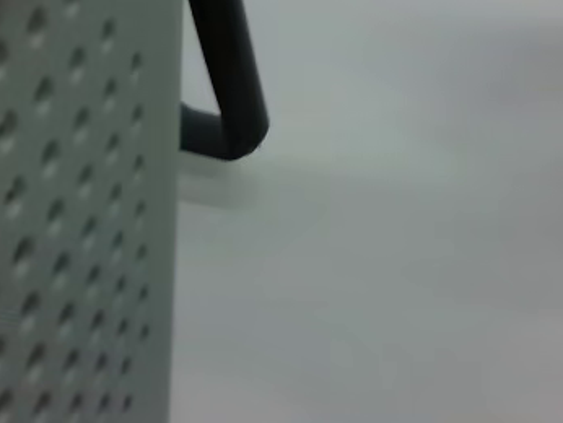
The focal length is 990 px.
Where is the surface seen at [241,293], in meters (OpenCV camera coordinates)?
(-0.012, 0.025, 0.300)

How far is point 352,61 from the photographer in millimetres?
424

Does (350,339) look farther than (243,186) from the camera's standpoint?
No

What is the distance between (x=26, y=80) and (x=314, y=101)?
0.273 meters

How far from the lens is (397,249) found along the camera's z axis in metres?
0.321

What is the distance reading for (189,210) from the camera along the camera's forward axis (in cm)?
33.3

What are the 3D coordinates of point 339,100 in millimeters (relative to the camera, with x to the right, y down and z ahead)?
(23, -45, 398)

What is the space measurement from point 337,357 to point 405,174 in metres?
0.097

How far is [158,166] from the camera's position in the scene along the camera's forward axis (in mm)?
187

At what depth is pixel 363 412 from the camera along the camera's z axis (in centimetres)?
26.4

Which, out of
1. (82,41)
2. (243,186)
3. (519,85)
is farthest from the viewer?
(519,85)

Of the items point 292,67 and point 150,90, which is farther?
point 292,67

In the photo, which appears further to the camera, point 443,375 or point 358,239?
point 358,239

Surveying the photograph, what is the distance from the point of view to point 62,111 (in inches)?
5.54

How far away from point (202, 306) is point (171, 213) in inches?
3.80

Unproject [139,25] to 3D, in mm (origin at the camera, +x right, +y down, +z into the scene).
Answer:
(-23, -31, 162)

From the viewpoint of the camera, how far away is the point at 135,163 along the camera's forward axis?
0.574 ft

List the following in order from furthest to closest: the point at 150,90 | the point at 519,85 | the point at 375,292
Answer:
the point at 519,85 → the point at 375,292 → the point at 150,90

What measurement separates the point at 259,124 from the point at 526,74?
149 millimetres

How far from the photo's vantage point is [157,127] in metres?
0.181

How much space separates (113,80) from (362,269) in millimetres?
168

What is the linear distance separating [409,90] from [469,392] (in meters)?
0.166

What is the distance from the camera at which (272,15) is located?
460mm
